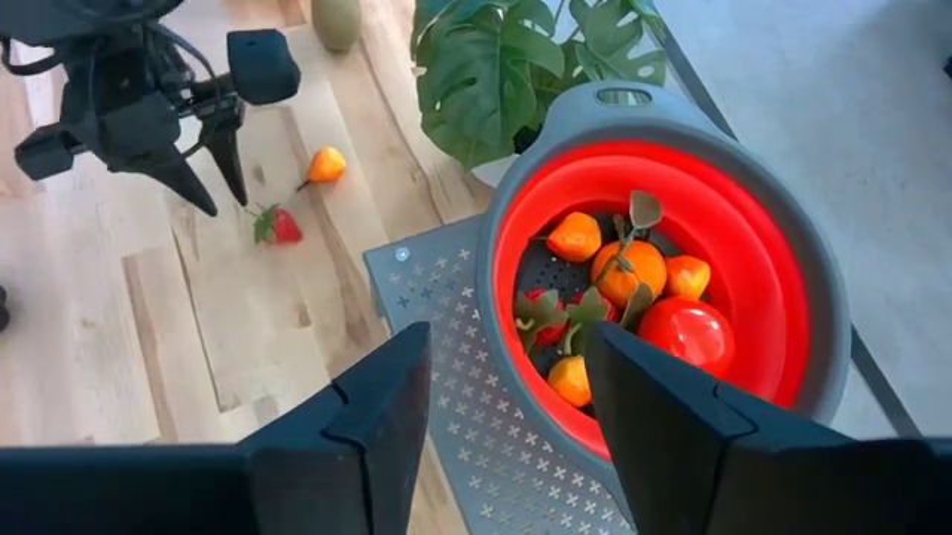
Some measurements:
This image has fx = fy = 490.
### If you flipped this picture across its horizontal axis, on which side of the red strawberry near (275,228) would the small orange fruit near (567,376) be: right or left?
right

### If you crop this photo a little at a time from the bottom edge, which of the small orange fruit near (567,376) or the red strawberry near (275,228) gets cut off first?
the small orange fruit

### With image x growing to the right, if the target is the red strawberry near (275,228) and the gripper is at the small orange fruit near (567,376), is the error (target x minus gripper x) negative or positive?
negative

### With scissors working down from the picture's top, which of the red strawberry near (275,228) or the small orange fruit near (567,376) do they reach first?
the red strawberry

